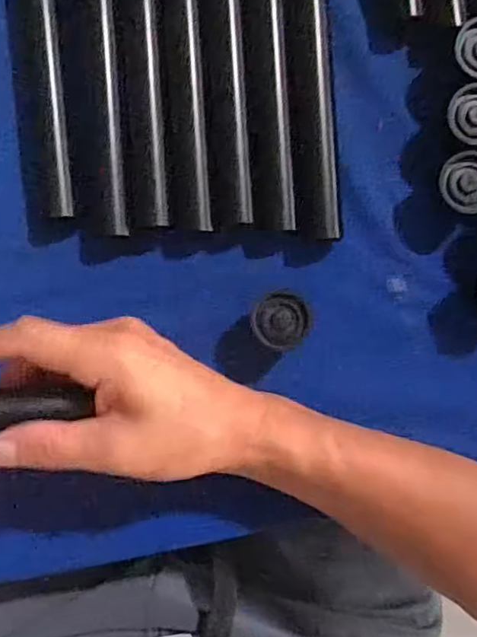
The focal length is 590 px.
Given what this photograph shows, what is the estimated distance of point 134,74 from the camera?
1.151 ft

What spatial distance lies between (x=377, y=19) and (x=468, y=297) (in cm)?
17.8

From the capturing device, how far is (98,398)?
0.929ft

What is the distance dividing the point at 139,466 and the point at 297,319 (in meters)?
0.12

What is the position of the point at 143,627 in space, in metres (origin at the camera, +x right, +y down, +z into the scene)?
(-0.069, 0.224, 0.429)

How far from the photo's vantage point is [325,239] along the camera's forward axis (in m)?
0.35

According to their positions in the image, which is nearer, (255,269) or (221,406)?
(221,406)

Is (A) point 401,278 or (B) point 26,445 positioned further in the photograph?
(A) point 401,278

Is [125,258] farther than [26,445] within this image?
Yes

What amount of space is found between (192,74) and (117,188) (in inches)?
3.21

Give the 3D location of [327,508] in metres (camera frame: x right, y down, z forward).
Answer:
(0.048, 0.102, 0.314)

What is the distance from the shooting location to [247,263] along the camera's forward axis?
0.36 m

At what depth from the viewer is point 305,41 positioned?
1.136ft

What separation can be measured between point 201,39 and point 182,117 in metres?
0.05

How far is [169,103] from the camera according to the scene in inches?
13.76

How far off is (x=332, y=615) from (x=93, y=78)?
1.328 ft

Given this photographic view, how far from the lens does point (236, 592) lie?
425 millimetres

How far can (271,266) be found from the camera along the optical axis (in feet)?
1.18

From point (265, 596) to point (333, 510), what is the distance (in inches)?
6.13

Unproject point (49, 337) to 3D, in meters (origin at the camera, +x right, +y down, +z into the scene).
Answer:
(-0.088, 0.009, 0.277)

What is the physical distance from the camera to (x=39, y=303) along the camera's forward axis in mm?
369
